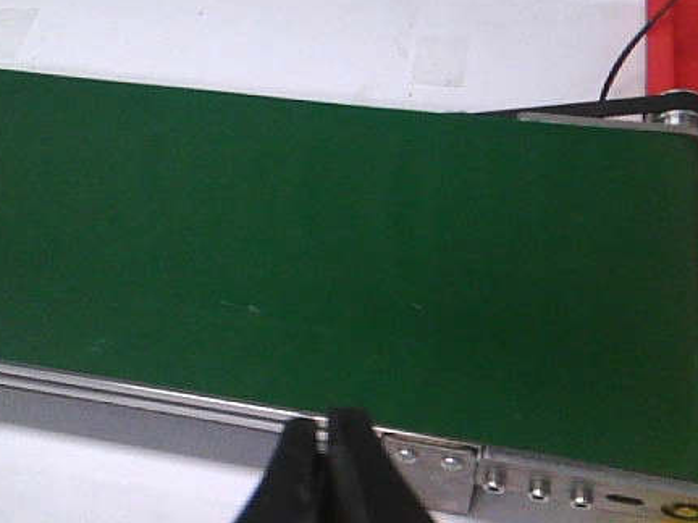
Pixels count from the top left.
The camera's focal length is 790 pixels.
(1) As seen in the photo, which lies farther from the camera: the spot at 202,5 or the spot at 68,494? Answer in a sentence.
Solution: Ranking the spot at 202,5 and the spot at 68,494 by depth, the farther comes out as the spot at 202,5.
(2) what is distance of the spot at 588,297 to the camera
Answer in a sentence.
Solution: Measured from the camera, the spot at 588,297 is 29.5 centimeters away.
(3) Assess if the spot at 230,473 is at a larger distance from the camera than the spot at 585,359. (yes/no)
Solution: Yes
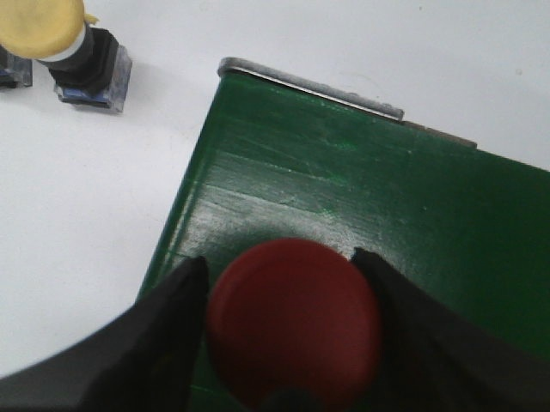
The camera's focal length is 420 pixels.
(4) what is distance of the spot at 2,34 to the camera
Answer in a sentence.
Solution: Measured from the camera, the spot at 2,34 is 17.3 centimeters away.
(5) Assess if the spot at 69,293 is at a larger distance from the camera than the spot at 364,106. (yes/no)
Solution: Yes
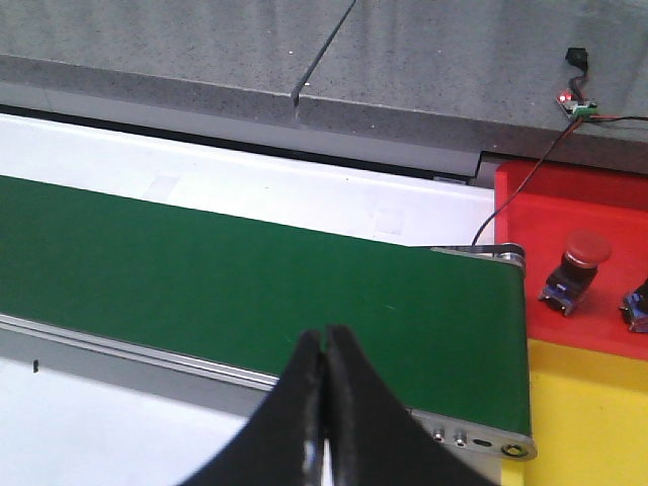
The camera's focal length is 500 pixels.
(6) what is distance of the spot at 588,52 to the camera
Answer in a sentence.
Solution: Measured from the camera, the spot at 588,52 is 66.6 centimeters away.
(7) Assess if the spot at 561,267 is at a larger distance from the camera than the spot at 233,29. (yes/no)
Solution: No
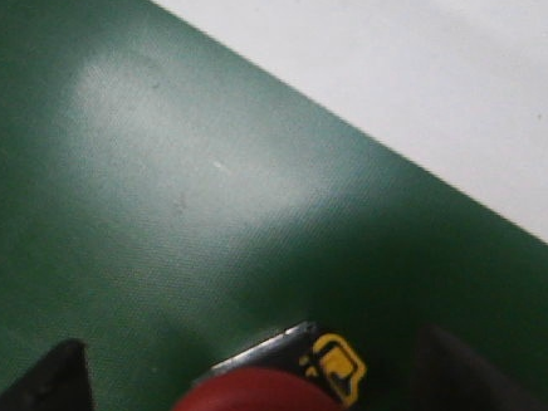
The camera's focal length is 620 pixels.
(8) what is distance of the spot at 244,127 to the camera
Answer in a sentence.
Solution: Measured from the camera, the spot at 244,127 is 18.2 centimeters away.
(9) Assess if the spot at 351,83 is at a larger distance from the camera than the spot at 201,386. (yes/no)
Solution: Yes
